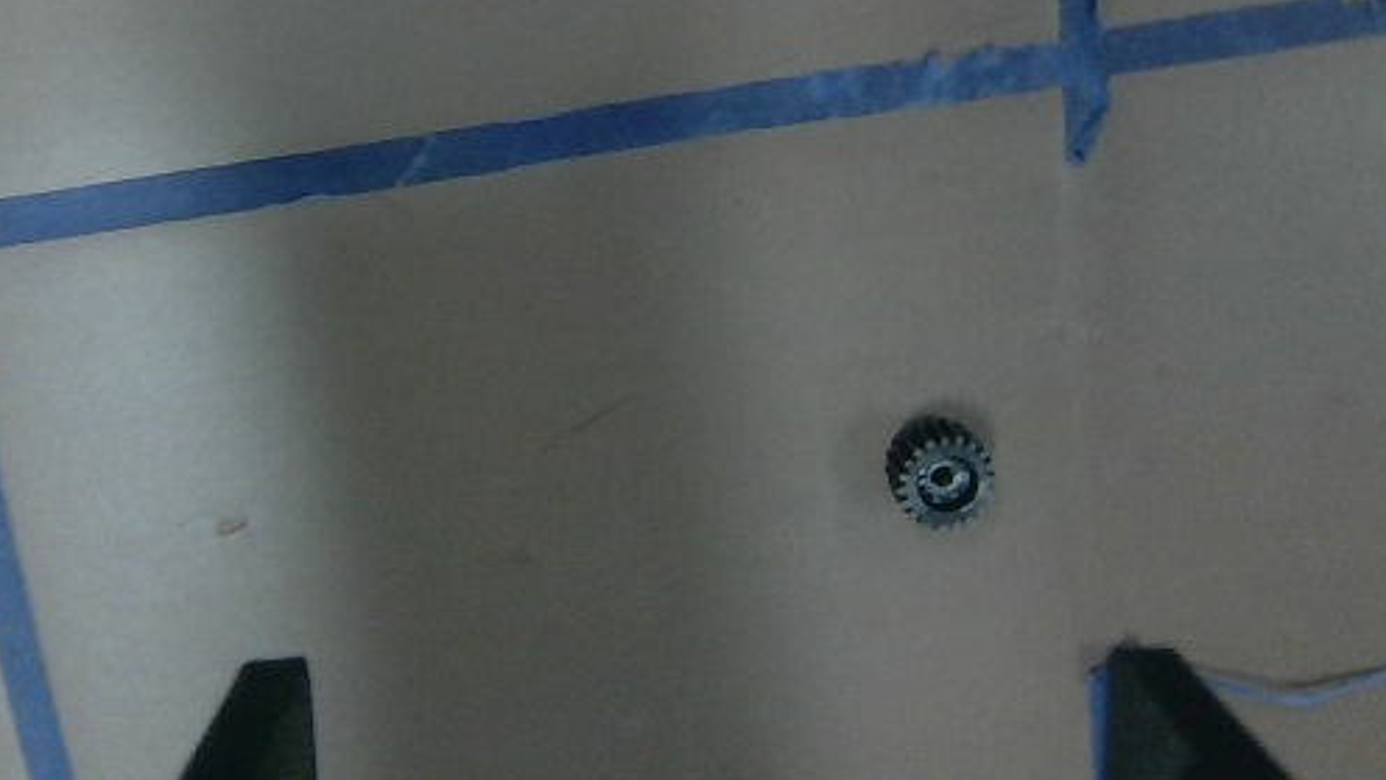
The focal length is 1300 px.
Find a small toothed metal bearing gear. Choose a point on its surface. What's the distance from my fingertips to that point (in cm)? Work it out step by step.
Where the fingertips would meet: pixel (700, 679), depth ≈ 16.0 cm
Small toothed metal bearing gear: pixel (937, 462), depth ≈ 28.1 cm
Ahead = object depth - fingertip depth = 28.1 - 16.0 = 12.1 cm
Right of the fingertips ≈ 6.1 cm
Down from the fingertips ≈ -0.4 cm
Straight-line distance = √(ahead² + right² + down²) = √(12.1² + 6.1² + (-0.4)²) = 13.6 cm
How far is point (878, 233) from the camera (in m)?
0.275
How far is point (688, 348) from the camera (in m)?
0.279
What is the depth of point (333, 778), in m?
0.298
